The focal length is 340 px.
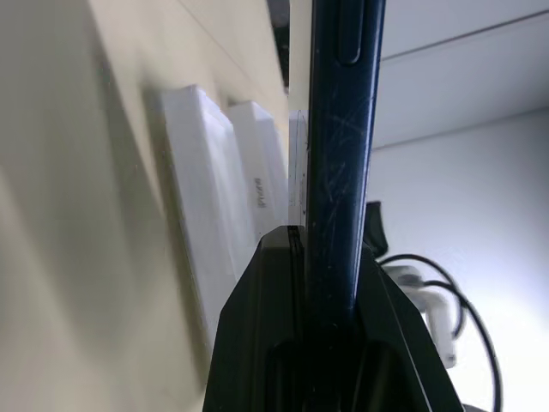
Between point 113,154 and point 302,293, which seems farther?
point 113,154

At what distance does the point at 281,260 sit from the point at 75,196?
0.338 ft

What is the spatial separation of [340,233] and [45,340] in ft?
0.358

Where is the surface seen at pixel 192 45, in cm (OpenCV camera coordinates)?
(-7.2, -14.3, 29.4)

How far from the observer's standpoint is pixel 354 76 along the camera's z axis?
56 mm

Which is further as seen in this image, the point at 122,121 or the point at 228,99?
the point at 228,99

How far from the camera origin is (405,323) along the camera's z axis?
6.4cm

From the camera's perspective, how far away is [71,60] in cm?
14.9

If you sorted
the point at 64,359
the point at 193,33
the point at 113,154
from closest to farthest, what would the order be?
the point at 64,359, the point at 113,154, the point at 193,33

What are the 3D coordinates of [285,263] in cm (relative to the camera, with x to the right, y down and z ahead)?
(0.2, 1.2, 7.2)

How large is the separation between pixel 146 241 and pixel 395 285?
134 millimetres

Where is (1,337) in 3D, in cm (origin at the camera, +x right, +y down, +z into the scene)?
(-8.1, 3.8, 9.8)

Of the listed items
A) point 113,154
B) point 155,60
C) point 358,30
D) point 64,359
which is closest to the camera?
point 358,30

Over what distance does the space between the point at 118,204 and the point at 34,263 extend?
0.050 m

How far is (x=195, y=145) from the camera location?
0.664 ft

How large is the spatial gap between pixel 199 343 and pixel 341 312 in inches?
6.28

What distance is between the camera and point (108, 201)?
0.151 m

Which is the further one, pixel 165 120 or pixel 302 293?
pixel 165 120

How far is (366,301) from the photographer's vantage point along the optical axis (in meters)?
0.065

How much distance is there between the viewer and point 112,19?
18.5 centimetres

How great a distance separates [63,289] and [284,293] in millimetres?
96

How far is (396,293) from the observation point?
0.070m

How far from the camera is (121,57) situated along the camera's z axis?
0.185m
